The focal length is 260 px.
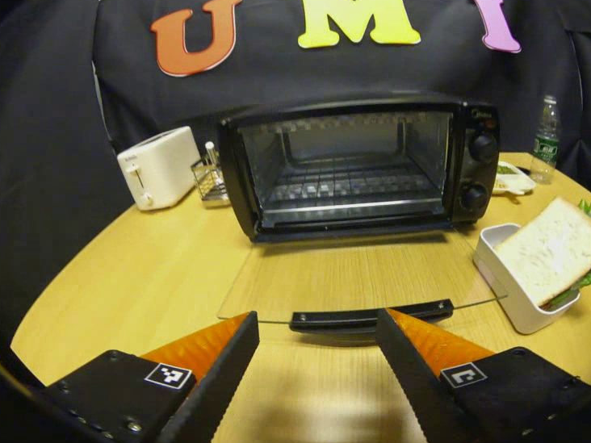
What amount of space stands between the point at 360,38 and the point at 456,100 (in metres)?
0.470

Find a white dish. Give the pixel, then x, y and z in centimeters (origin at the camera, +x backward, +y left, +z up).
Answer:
(517, 305), at (-16.6, -20.9, -9.8)

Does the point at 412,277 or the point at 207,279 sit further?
the point at 207,279

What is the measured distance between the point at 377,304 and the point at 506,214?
297 millimetres

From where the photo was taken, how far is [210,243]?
1.343 ft

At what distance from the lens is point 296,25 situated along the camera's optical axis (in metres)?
0.490

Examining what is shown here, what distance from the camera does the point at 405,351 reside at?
0.095 m

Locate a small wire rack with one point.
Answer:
[209,181]

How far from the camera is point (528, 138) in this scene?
561mm

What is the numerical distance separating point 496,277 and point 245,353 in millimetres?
261

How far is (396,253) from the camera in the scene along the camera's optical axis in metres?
0.315

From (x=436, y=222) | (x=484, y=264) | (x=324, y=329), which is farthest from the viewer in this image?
(x=436, y=222)

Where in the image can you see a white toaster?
[158, 167]

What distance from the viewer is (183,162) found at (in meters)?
0.562

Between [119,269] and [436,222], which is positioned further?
[119,269]

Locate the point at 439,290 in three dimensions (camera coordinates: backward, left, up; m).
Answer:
(-0.246, -0.158, -0.091)

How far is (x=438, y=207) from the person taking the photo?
1.009 ft

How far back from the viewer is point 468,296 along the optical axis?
226 millimetres

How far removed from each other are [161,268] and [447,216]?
1.414 ft

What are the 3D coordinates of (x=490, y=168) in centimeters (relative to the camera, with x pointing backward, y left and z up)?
(-24.9, -24.3, 7.3)

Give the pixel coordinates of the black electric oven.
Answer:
(364,165)
